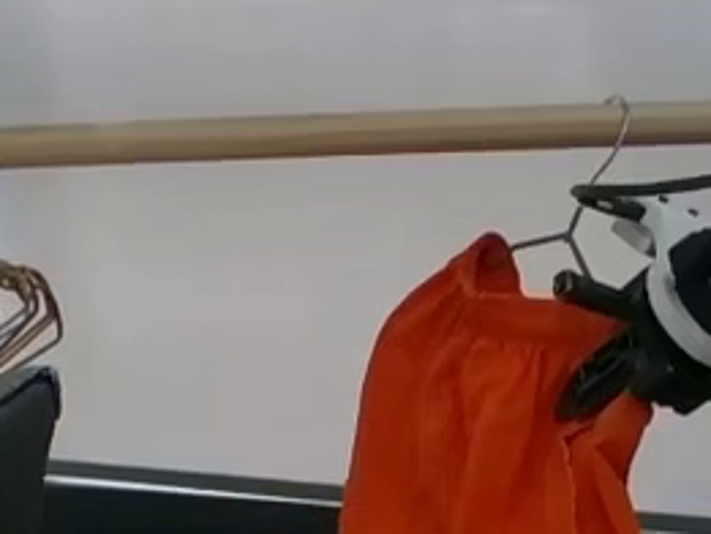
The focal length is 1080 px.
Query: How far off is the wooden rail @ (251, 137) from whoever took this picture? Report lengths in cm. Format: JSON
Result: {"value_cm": 66.9}
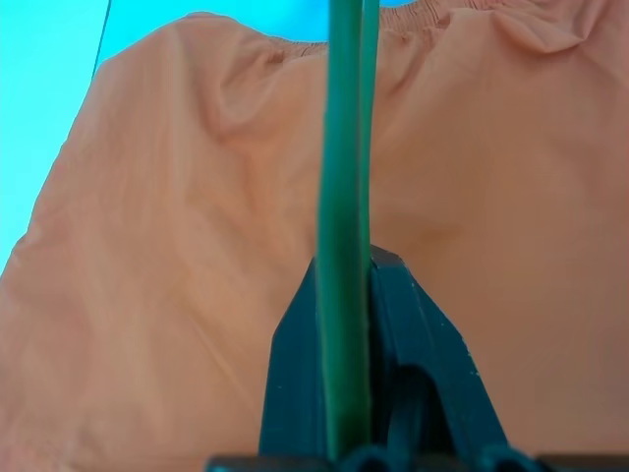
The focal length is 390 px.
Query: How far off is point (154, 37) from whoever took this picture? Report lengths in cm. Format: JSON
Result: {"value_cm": 22.7}
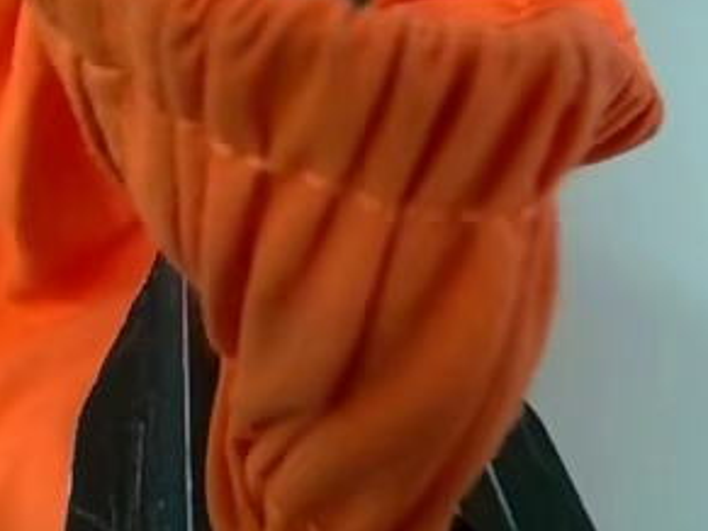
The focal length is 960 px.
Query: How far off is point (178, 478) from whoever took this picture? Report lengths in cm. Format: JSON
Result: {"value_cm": 6.5}
